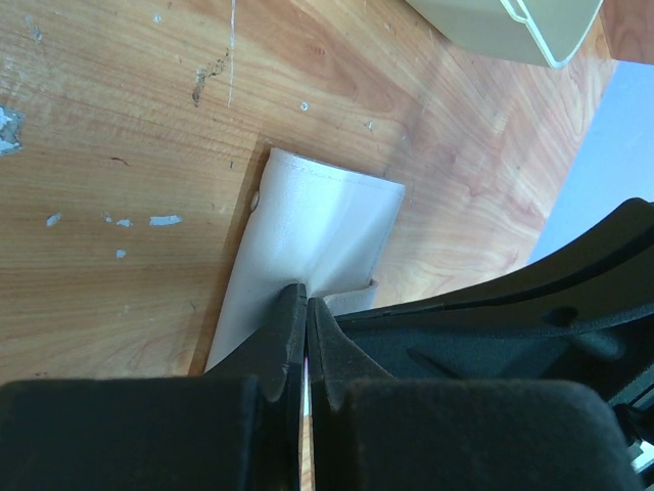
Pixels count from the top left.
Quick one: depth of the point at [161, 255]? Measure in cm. 11.1
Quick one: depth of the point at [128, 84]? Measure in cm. 8.8
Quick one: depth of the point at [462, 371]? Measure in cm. 14.5
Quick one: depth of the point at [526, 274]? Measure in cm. 15.1
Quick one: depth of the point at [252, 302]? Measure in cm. 13.7
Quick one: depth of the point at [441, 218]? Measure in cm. 26.7
